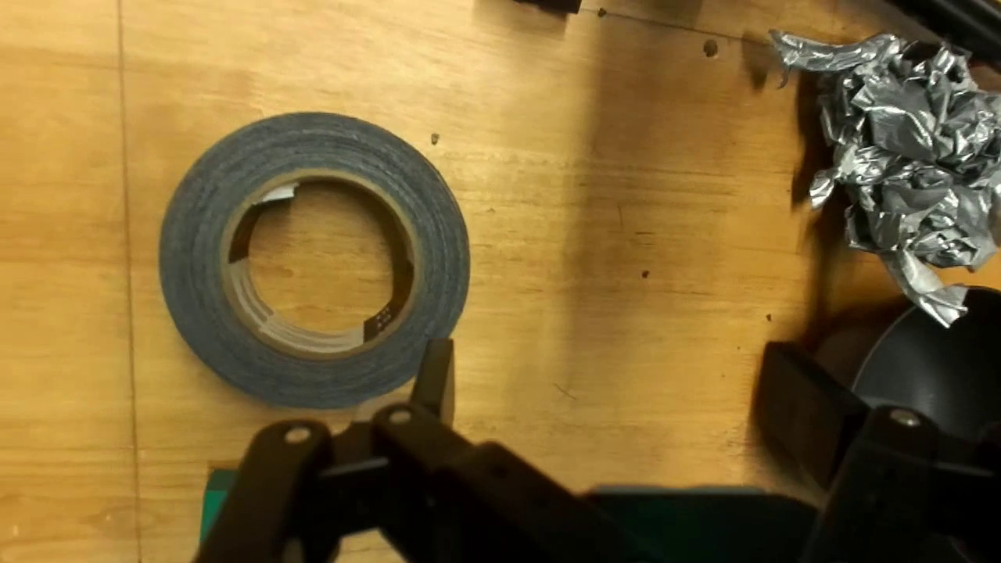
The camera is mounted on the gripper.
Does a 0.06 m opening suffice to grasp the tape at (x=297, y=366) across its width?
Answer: Nope
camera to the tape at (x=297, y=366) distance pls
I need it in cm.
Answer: Approximately 24.9 cm
